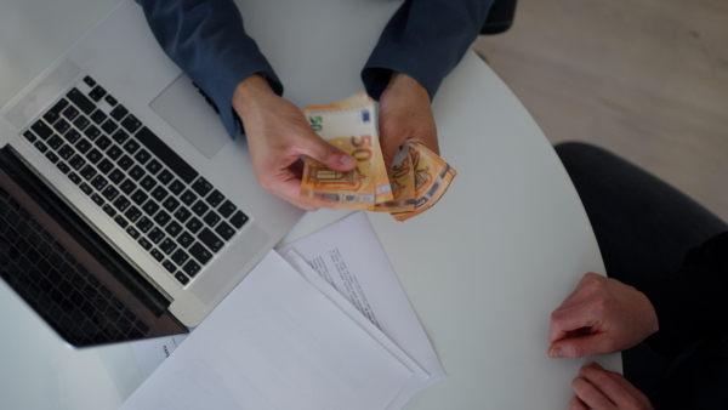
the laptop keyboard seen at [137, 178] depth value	993 mm.
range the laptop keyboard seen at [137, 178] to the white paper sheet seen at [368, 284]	315 mm.
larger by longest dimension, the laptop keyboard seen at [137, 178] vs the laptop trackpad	The laptop keyboard.
